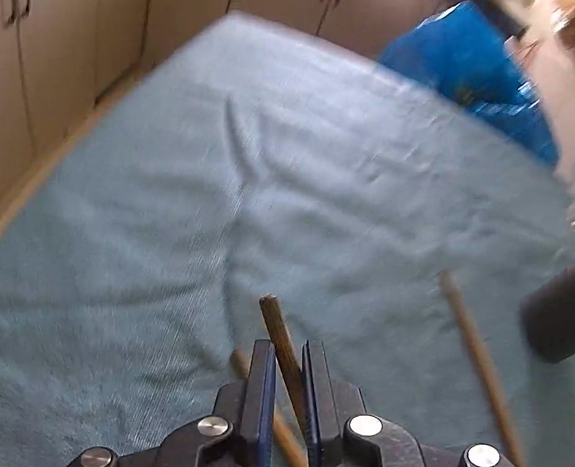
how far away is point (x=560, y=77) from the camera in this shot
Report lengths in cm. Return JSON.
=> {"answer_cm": 84.4}
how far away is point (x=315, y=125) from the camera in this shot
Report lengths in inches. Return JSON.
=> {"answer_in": 14.6}
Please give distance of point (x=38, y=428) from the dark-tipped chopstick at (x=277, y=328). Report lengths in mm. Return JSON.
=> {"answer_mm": 142}
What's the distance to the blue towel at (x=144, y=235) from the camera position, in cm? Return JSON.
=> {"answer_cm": 23.5}
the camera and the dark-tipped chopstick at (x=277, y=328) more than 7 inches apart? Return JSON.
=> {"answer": false}
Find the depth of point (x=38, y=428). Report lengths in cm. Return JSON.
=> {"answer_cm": 14.3}
